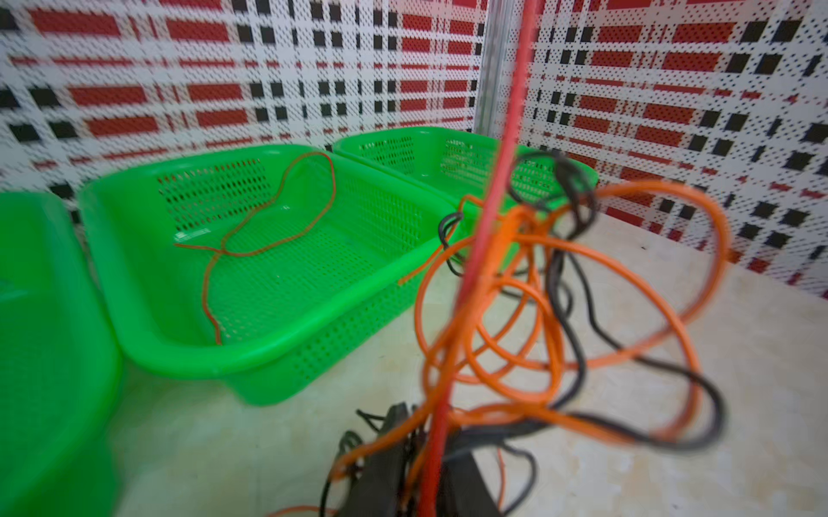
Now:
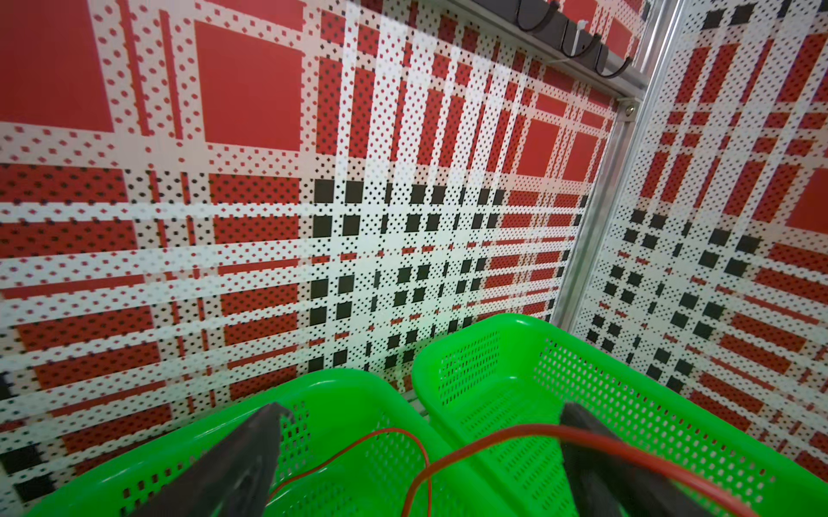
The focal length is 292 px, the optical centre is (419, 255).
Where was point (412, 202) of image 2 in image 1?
[313, 18]
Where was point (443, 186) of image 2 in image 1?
[337, 5]
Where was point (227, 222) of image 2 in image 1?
[176, 23]
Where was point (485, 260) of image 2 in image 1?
[395, 83]
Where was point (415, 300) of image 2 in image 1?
[340, 114]
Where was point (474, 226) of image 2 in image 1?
[376, 47]
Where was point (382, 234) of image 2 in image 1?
[295, 47]
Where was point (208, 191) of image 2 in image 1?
out of view
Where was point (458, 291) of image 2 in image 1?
[376, 110]
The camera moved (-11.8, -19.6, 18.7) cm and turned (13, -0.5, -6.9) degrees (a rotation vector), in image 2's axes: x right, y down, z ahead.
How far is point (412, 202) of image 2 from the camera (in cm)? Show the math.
Same point in image 1: (313, 18)
Lens distortion: small, but non-square pixels can throw off triangulation
Estimated depth ≈ 34.1 cm
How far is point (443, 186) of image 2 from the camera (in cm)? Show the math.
Same point in image 1: (337, 5)
Lens distortion: small, but non-square pixels can throw off triangulation
Estimated depth ≈ 35.7 cm
